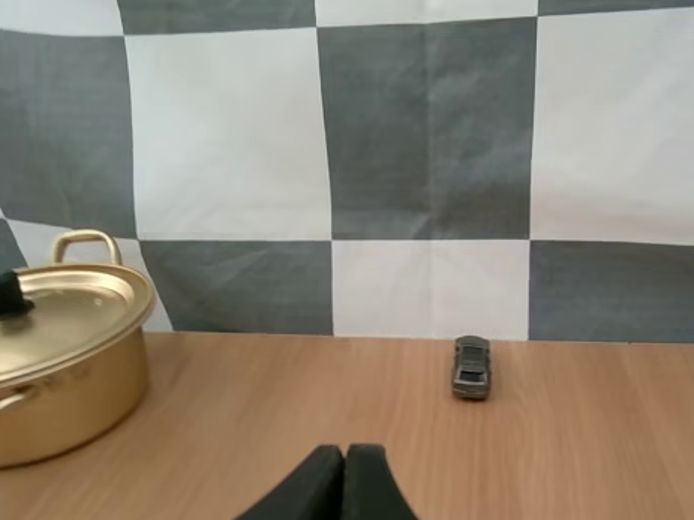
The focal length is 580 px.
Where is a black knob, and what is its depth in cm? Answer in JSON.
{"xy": [2, 295], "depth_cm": 35.9}
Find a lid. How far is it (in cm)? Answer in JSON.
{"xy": [9, 327], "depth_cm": 35.2}
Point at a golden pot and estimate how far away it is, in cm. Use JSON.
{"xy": [39, 363], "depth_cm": 31.8}
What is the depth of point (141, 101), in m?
0.453
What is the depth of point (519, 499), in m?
0.312
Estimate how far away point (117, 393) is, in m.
0.372
